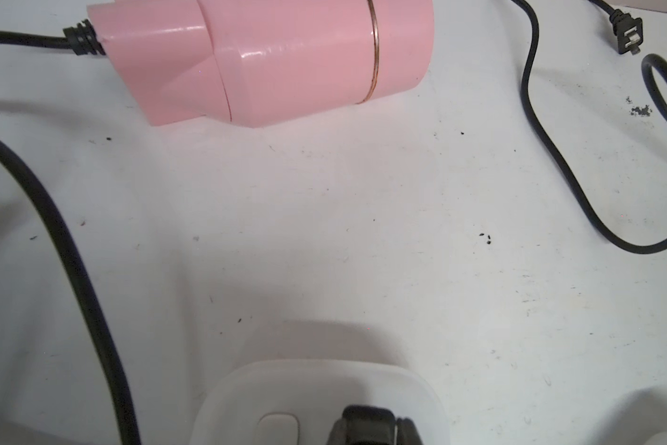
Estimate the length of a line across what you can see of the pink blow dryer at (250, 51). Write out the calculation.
Physical span: about 15.1 cm
Opposite edges: (104, 51), (431, 51)
Span in the image = 431 - 104 = 327 px
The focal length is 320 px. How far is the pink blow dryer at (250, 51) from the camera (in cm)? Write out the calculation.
Depth = focal length * physical span / span in the image = 320 * 15.1 / 327 = 14.8 cm
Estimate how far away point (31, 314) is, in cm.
13.4
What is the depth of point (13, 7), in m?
0.182
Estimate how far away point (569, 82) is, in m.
0.277
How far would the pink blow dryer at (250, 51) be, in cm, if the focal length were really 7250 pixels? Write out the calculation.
Depth = focal length * physical span / span in the image = 7250 * 15.1 / 327 = 334.8 cm
